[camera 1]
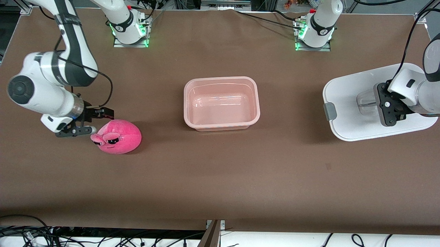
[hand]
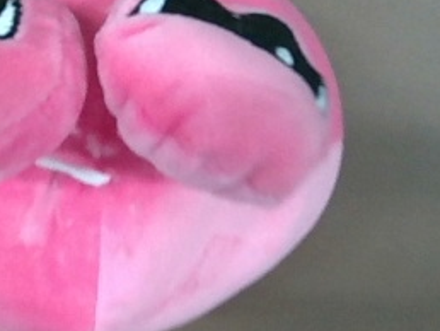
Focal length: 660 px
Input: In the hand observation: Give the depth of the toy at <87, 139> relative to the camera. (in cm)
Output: 16.2 cm
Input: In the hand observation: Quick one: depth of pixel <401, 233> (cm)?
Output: 33.7 cm
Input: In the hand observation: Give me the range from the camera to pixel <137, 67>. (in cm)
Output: 13.5 cm
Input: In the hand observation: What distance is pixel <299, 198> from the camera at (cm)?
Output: 22.0 cm
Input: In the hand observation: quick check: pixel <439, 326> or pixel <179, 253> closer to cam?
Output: pixel <179, 253>
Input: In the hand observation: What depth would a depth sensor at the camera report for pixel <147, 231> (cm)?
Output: 17.8 cm
